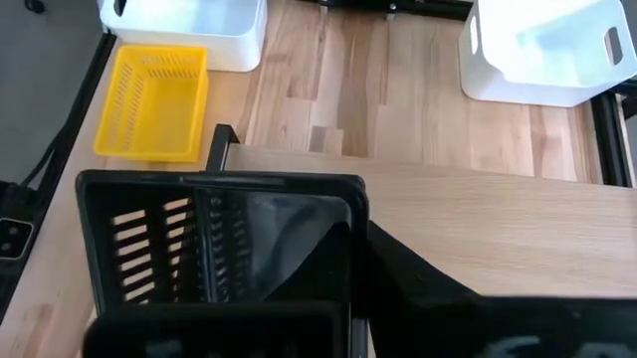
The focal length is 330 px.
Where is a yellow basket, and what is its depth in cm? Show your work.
Position in the image: (151, 123)
Edges: (145, 159), (160, 47)
Size in pixels = √((160 − 145)² + (159 − 47)²) = 113 px
Real size ≈ 15.1 cm
Distance = focal length × real size / size in pixels = 330 × 15.1 / 113 = 44.1 cm
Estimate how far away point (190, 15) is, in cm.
48.9
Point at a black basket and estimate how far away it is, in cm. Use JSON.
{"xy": [169, 235], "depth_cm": 15.6}
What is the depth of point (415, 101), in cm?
47.6
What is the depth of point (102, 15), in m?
0.41
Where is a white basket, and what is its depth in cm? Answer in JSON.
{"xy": [538, 61], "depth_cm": 50.3}
